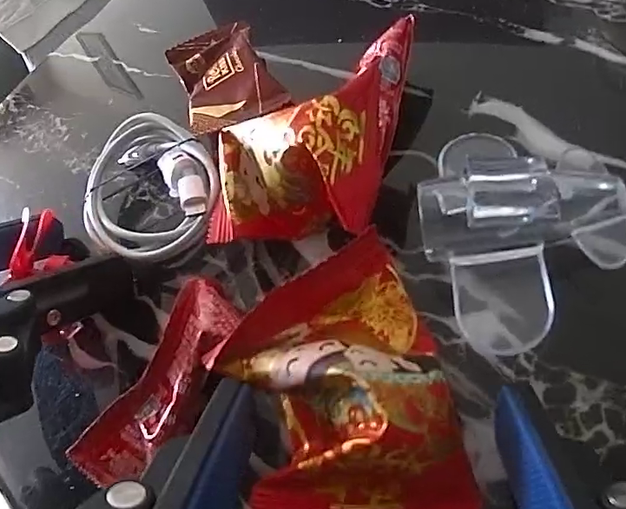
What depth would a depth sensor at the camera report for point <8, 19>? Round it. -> 76 centimetres
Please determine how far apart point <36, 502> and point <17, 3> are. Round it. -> 90 centimetres
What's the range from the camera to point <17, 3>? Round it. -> 76 centimetres
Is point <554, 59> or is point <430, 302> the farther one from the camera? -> point <554, 59>
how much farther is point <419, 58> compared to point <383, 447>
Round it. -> 11 centimetres
